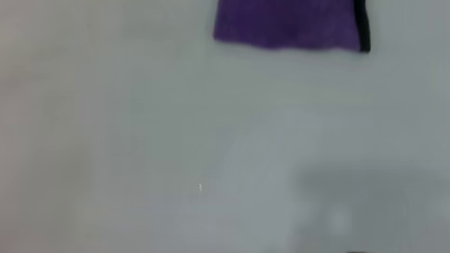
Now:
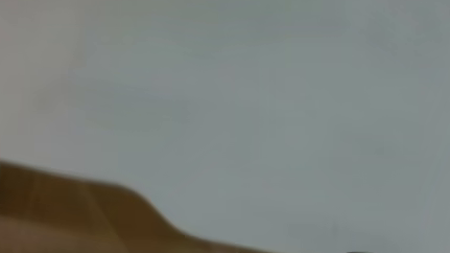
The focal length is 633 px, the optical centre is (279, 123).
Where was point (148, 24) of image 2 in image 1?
[96, 162]
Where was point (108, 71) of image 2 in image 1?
[59, 215]
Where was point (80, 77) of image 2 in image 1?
[32, 223]
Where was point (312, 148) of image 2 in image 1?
out of view
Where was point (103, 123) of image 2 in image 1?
out of view
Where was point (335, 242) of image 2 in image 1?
out of view
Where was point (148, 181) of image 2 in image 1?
out of view
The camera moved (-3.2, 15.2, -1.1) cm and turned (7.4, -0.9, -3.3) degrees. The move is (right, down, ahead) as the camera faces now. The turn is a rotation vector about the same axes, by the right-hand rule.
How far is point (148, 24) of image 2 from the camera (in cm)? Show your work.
Match in image 1: (96, 162)
Lens distortion: small
Corrected for the turn = (96, 162) rotated by (-7.4, 0.9, 3.3) degrees = (100, 234)
Shift in y = 234 - 24 = 210 px
Pixels from centre = 234 - 123 = 111 px
Depth = (focal length × move down - pixels from centre × move ahead) / shift = (633 × 15.2 - 111 × (-1.1)) / 210 = (9621.6 - (-122.1)) / 210 = 9743.7 / 210 = 46.4 cm
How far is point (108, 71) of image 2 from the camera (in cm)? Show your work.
Match in image 1: (59, 215)
Lens distortion: small
Corrected for the turn = (59, 215) rotated by (-7.4, 0.9, 3.3) degrees = (57, 287)
Shift in y = 287 - 71 = 216 px
Pixels from centre = 287 - 123 = 164 px
Depth = (focal length × move down - pixels from centre × move ahead) / shift = (633 × 15.2 - 164 × (-1.1)) / 216 = (9621.6 - (-180.4)) / 216 = 9802 / 216 = 45.4 cm
